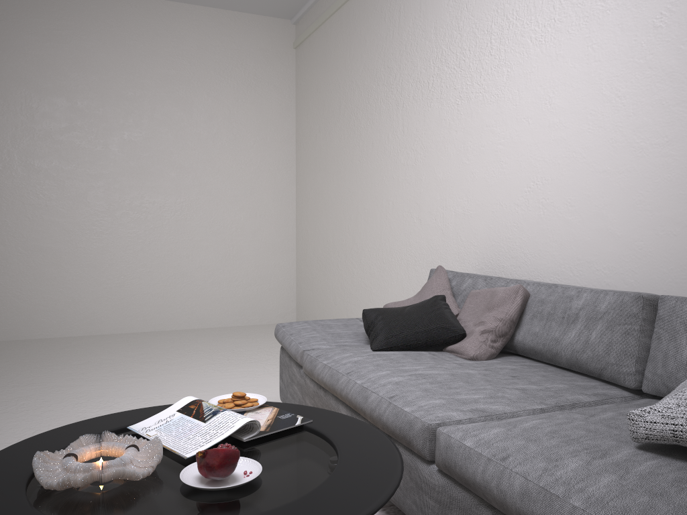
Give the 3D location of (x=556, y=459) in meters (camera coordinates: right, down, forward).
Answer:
(0.42, 0.45, 1.32)

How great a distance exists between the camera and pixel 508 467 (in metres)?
1.34

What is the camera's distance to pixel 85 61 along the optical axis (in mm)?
5478

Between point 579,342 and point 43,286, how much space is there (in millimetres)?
4944

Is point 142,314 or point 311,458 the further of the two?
point 142,314

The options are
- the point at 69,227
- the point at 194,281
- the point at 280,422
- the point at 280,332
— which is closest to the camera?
the point at 280,422

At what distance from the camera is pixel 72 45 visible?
5428 mm

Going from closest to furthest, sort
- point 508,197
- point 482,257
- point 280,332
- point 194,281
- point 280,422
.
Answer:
point 280,422
point 280,332
point 508,197
point 482,257
point 194,281

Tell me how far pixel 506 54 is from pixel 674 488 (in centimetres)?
249

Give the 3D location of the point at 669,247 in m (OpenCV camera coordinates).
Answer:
(1.14, -0.04, 2.25)

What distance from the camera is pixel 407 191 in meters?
4.11

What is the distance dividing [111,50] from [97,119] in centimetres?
66

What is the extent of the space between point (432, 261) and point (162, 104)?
344 cm

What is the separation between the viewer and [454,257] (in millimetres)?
3592

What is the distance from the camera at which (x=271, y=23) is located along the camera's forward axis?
619 centimetres

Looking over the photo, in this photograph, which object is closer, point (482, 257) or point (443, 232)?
point (482, 257)

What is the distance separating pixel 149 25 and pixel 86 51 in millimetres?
639

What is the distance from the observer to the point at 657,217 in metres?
2.30

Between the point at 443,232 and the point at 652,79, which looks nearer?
the point at 652,79

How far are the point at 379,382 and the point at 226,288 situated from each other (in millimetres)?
4323

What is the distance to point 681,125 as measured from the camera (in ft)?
7.21

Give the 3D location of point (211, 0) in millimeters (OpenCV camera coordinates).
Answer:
(-1506, -2495, 5749)

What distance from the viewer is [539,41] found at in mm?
2884
